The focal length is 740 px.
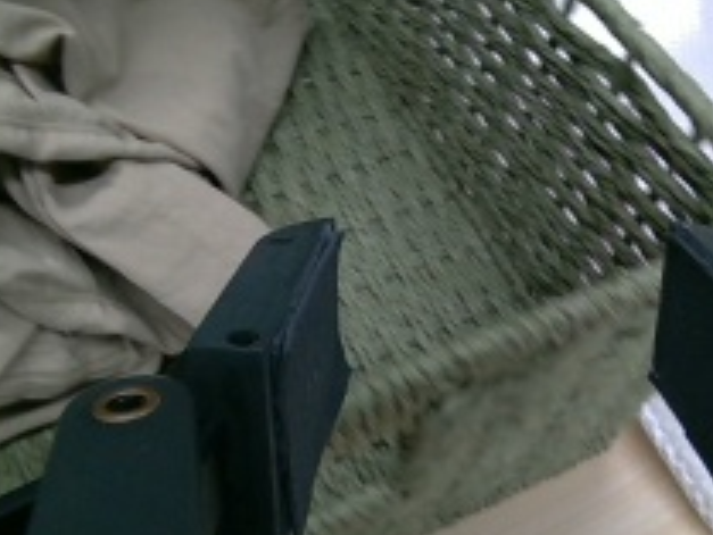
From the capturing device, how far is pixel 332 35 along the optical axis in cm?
33.4

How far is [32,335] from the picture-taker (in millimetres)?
198

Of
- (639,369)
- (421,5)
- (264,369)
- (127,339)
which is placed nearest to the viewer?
(264,369)

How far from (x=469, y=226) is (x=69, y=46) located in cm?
14.3

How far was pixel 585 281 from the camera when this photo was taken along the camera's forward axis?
218 millimetres

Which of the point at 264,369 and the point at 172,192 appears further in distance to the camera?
the point at 172,192

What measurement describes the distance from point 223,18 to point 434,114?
83mm

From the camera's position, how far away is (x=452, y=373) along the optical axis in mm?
125

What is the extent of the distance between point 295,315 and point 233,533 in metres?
0.03

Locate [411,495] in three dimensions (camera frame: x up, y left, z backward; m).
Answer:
(-0.054, -0.013, -0.172)

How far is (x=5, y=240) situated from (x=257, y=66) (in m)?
0.12

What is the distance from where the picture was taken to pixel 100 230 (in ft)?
0.66

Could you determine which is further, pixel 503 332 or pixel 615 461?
pixel 615 461

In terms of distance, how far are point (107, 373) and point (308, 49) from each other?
17.8 cm

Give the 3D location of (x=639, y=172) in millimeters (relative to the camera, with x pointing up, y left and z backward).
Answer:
(24, -71, -177)

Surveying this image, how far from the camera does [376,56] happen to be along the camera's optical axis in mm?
314

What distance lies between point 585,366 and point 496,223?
121 mm

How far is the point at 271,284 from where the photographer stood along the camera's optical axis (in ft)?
0.30

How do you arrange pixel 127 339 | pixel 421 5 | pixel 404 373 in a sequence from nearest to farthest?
pixel 404 373
pixel 127 339
pixel 421 5

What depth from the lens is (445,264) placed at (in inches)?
10.49

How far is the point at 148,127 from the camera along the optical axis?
225mm

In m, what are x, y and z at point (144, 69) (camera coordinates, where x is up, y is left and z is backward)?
(0.062, 0.065, -0.242)

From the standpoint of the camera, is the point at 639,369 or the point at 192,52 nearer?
the point at 639,369
